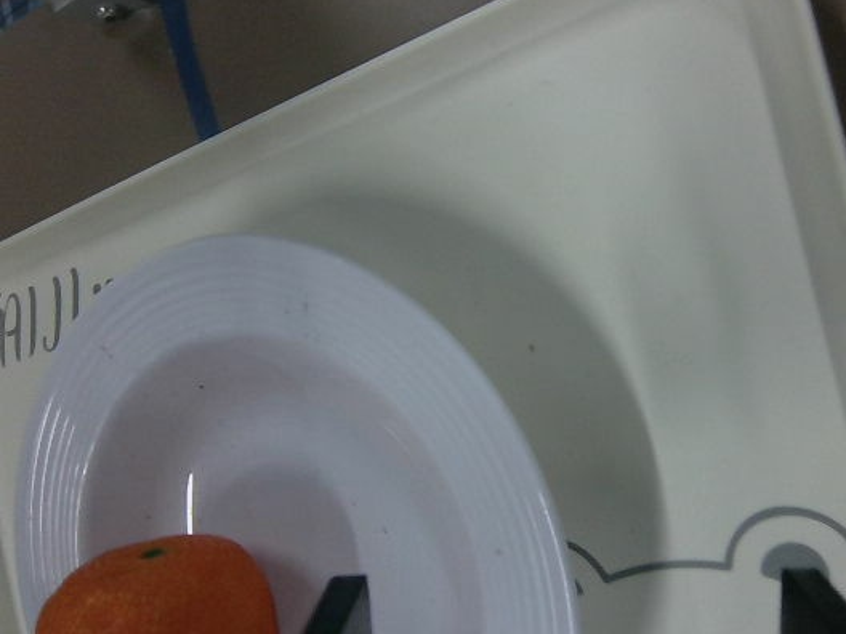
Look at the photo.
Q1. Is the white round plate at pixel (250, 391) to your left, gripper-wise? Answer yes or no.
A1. Yes

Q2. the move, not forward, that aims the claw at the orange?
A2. Left 11.2 centimetres, then down 3.1 centimetres

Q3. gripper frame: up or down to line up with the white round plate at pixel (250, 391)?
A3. Up

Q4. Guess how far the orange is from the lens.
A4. 21.3 centimetres

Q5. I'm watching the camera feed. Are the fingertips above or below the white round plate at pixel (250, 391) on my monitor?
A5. Below

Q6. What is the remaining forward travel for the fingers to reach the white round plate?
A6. 10.0 centimetres

